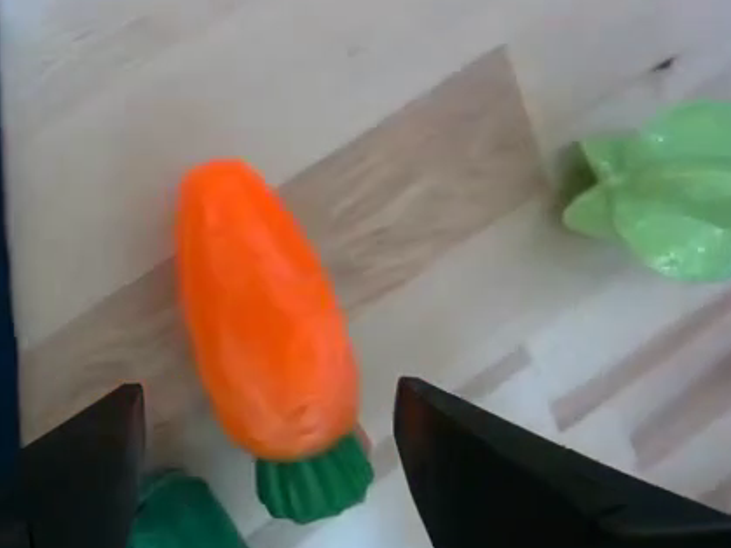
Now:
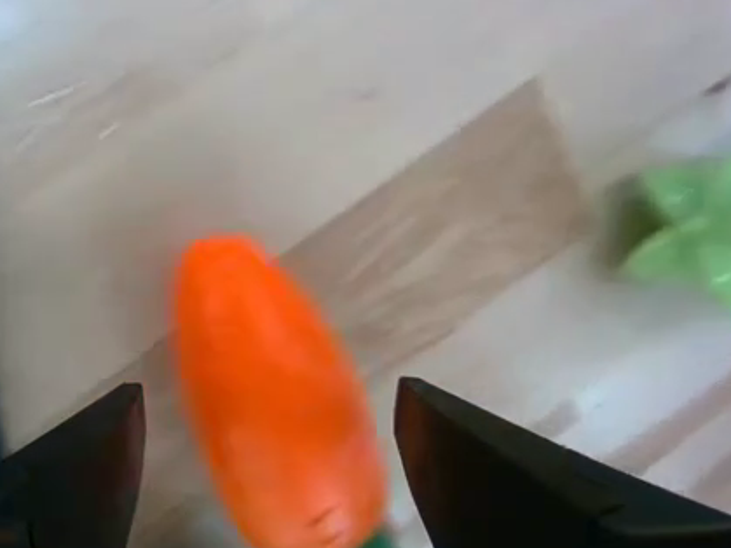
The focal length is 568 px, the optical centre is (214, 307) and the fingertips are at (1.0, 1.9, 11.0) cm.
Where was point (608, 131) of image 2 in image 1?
[563, 99]
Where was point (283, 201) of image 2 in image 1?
[277, 140]
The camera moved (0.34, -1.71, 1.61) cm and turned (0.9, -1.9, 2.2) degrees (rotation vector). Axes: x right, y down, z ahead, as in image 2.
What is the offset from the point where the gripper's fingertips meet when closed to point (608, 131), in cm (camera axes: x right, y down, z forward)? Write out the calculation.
In image 1: (563, 99)
Lens distortion: small
Corrected for the turn = (563, 99) rotated by (-0.9, 1.9, -2.2) degrees = (579, 91)
Shift in y = 91 − 131 = -40 px
Pixels from centre = 91 − 307 = -216 px
Depth = (focal length × move down − pixels from centre × move ahead) / shift = (568 × (-1.71) − (-216) × 1.61) / (-40) = (-971.28 − (-347.76)) / (-40) = -623.52 / (-40) = 15.6 cm
Right of the camera ≈ 11.0 cm
Down from the camera ≈ -4.9 cm
Offset = (right, down, depth) − fingertips = (11.0, -4.9, 15.6) − (1.0, 1.9, 11.0) = (10.0, -6.8, 4.6) cm
Between the fingers? no
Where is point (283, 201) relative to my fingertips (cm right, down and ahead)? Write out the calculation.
In image 1: (277, 140)
Lens distortion: small
Corrected for the turn = (277, 140) rotated by (-0.9, 1.9, -2.2) degrees = (290, 146)
Shift in y = 146 − 201 = -55 px
Pixels from centre = 146 − 307 = -161 px
Depth = (focal length × move down − pixels from centre × move ahead) / shift = (568 × (-1.71) − (-161) × 1.61) / (-55) = (-971.28 − (-259.21)) / (-55) = -712.07 / (-55) = 12.9 cm
Right of the camera = (x − centre x) × depth / focal length = (283 − 214) × 12.9 / 568 = 1.6 cm
Down from the camera = (y − centre y) × depth / focal length = (201 − 307) × 12.9 / 568 = -2.4 cm
Offset = (right, down, depth) − fingertips = (1.6, -2.4, 12.9) − (1.0, 1.9, 11.0) = (0.6, -4.3, 1.9) cm
Between the fingers? no
